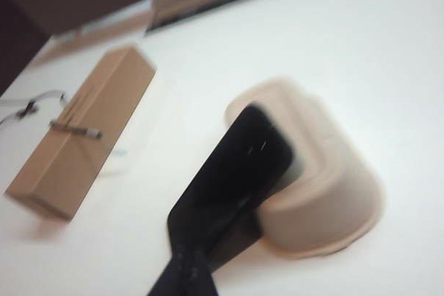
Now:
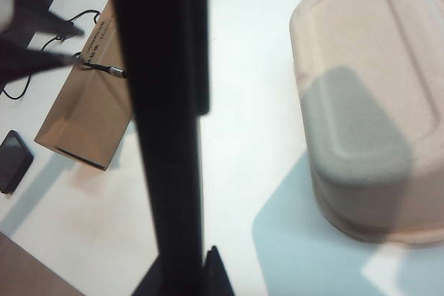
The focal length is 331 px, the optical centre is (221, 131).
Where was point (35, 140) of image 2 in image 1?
[6, 192]
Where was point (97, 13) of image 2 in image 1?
[63, 92]
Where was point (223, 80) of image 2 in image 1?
[181, 141]
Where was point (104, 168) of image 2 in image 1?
[69, 218]
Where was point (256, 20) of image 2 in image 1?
[207, 100]
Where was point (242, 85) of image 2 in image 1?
[197, 144]
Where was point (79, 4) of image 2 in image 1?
[42, 87]
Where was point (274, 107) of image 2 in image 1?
hidden
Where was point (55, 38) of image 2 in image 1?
[14, 114]
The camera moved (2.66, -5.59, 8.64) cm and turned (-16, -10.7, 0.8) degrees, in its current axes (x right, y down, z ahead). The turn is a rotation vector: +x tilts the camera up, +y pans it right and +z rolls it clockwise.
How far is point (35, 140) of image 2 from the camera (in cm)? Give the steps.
Match in image 1: (6, 192)
Lens distortion: small
Without the rotation = (6, 192) rotated by (16, 10.7, -0.8) degrees = (87, 100)
Parallax in x = 87 - 35 = 52 px
Pixels from centre = 87 - 221 = -134 px
Depth = (focal length · move right - pixels from centre · move ahead) / parallax = (331 · 2.66 - (-134) · 8.64) / 52 = (880.46 - (-1157.76)) / 52 = 2038.22 / 52 = 39.2 cm
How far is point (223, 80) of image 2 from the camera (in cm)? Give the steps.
Match in image 1: (181, 141)
Lens distortion: small
Without the rotation = (181, 141) rotated by (16, 10.7, -0.8) degrees = (243, 47)
Parallax in y = 47 - 80 = -33 px
Pixels from centre = 47 - 131 = -84 px
Depth = (focal length · move down - pixels from centre · move ahead) / parallax = (331 · (-5.59) - (-84) · 8.64) / (-33) = (-1850.29 - (-725.76)) / (-33) = -1124.53 / (-33) = 34.1 cm
